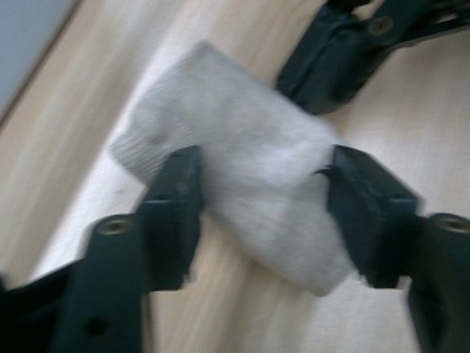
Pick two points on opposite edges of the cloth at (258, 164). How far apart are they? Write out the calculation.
True span ≈ 4.5 cm
Edges: (219, 222), (297, 107)
Span in pixels = √((297 - 219)² + (222 - 107)²) = 139 px
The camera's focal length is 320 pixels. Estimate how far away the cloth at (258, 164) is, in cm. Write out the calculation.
Distance = focal length · true span / span in pixels = 320 · 4.5 / 139 = 10.4 cm
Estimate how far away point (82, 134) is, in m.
0.14
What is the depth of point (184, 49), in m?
0.15
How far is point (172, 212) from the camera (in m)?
0.07
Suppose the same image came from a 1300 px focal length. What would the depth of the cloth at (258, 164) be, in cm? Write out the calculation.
Distance = focal length · true span / span in pixels = 1300 · 4.5 / 139 = 42.1 cm
